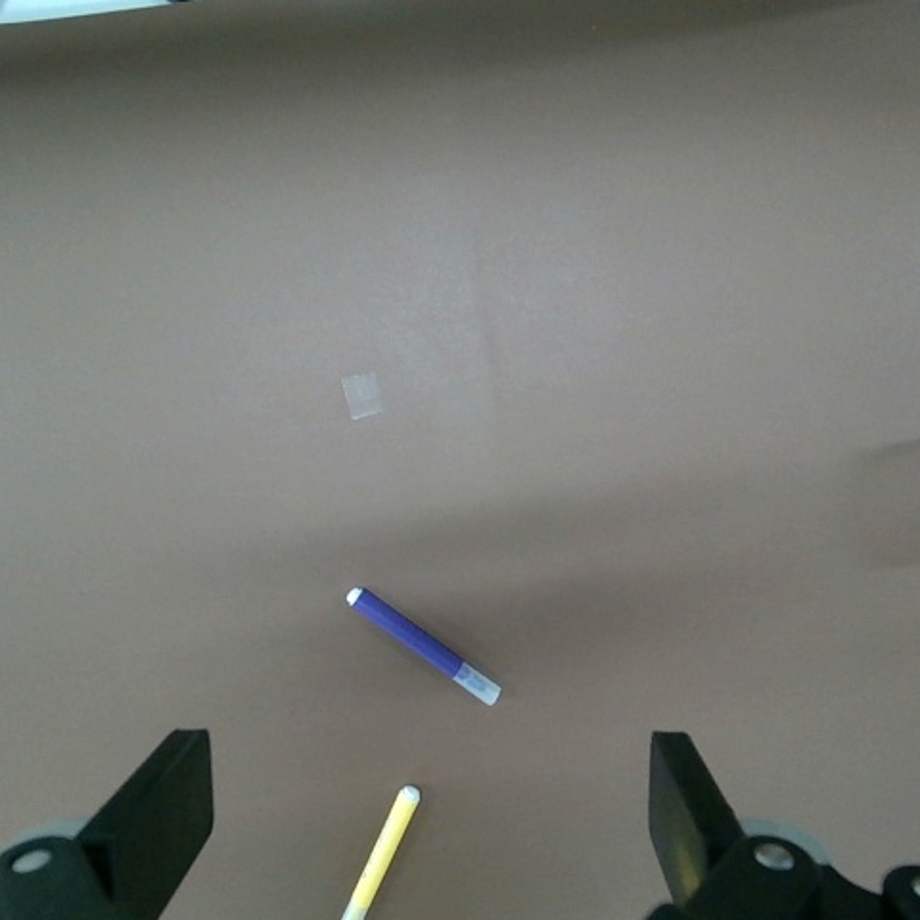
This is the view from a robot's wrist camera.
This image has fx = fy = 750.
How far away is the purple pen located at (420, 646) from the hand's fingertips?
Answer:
roughly 382 millimetres
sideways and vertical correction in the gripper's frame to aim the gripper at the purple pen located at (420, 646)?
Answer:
left: 33 millimetres, down: 100 millimetres
